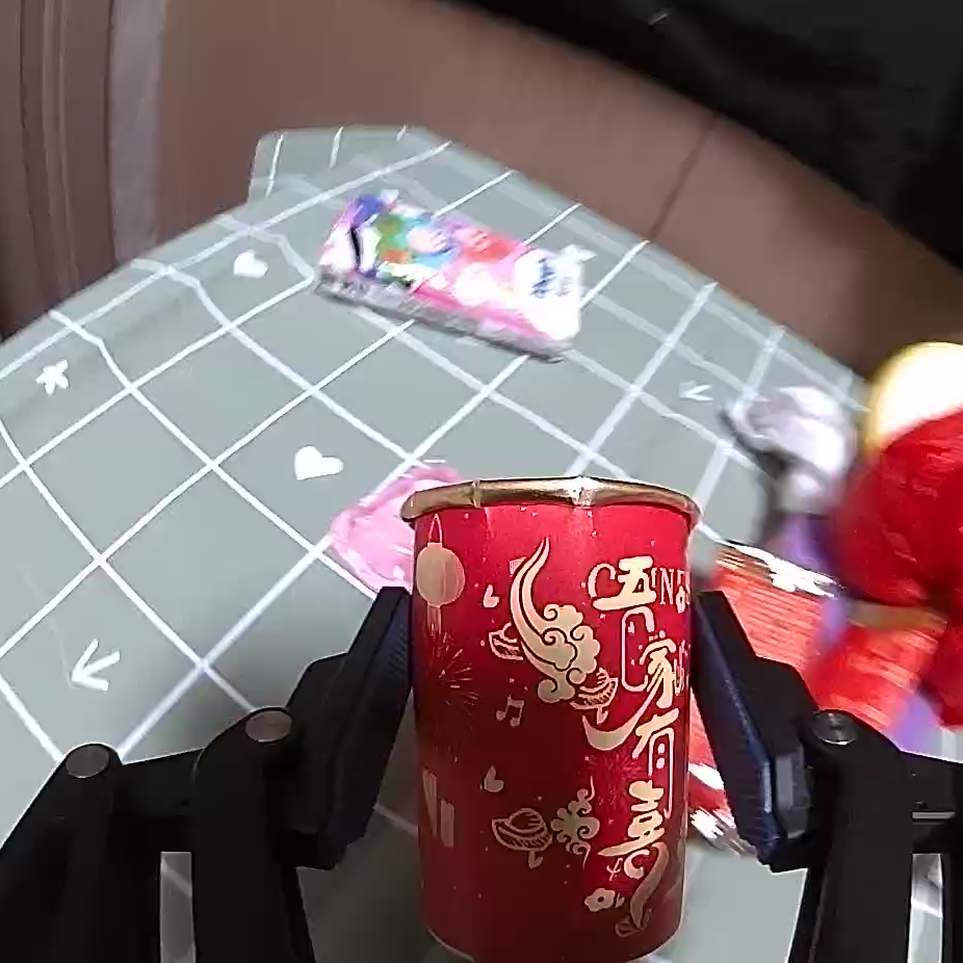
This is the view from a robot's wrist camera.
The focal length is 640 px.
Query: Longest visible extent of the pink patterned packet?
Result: around 11.2 cm
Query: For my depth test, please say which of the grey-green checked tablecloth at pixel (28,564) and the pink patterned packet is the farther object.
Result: the pink patterned packet
